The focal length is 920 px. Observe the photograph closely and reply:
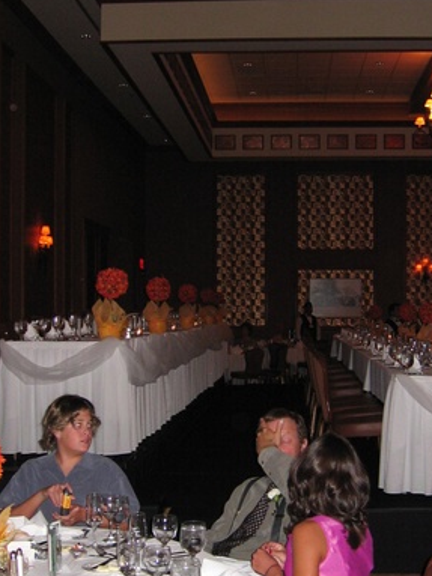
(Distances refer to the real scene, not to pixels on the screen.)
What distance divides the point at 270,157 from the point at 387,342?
28.5ft

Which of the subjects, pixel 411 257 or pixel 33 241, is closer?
pixel 33 241

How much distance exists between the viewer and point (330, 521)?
2.65 m

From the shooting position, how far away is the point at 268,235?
59.8 feet

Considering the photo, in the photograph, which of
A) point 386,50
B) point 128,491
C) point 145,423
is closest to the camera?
point 128,491

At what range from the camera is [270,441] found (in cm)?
352

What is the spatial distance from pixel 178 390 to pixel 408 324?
5241mm

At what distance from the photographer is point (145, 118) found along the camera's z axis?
15726mm

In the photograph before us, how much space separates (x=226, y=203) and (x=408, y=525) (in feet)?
43.7

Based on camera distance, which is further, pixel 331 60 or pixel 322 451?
pixel 331 60

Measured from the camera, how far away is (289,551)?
2631 millimetres

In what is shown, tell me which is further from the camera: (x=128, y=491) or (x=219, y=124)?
(x=219, y=124)

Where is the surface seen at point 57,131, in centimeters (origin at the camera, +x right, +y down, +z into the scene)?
(-208, -206, 1222)

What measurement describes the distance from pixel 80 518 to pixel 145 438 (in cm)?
360

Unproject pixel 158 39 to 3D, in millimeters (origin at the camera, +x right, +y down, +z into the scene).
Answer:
(-614, -2671, 9965)

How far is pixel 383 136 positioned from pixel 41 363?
41.4 feet

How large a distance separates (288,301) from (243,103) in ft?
12.9

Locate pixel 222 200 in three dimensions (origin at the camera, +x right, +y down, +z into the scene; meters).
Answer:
(0.12, -1.74, 18.39)

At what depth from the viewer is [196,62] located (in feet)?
47.5

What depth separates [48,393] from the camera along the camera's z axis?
20.3 feet

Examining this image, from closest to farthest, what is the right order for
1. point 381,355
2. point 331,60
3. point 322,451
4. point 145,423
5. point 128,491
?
point 322,451, point 128,491, point 145,423, point 381,355, point 331,60

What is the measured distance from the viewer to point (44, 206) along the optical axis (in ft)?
38.0

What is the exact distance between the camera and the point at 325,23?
9701mm
